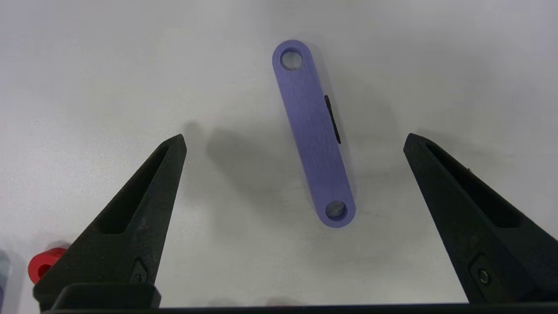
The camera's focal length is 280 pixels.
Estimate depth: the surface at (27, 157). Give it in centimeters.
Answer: roughly 14.4 cm
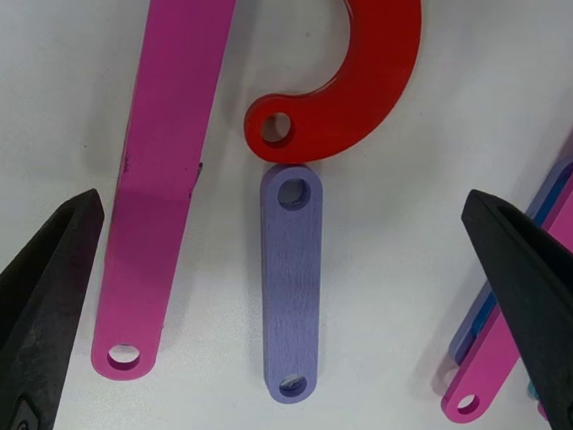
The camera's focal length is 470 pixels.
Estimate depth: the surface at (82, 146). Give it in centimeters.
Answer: roughly 12.5 cm
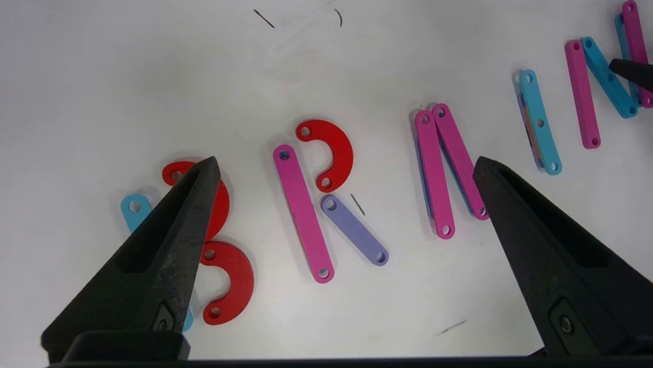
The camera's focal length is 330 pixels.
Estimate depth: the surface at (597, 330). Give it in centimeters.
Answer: roughly 7.0 cm
